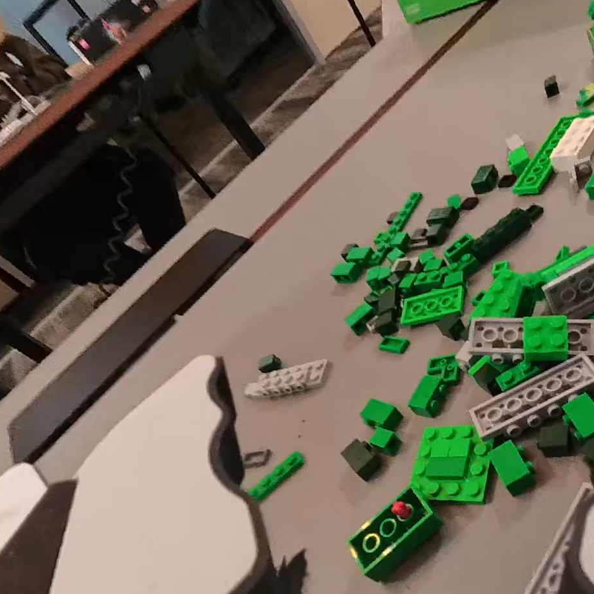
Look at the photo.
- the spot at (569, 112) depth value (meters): 0.31
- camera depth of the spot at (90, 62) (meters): 1.95
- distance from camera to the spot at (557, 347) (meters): 0.17
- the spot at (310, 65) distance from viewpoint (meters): 4.26
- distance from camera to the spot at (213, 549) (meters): 0.07
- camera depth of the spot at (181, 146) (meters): 4.13
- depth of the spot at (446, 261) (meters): 0.27
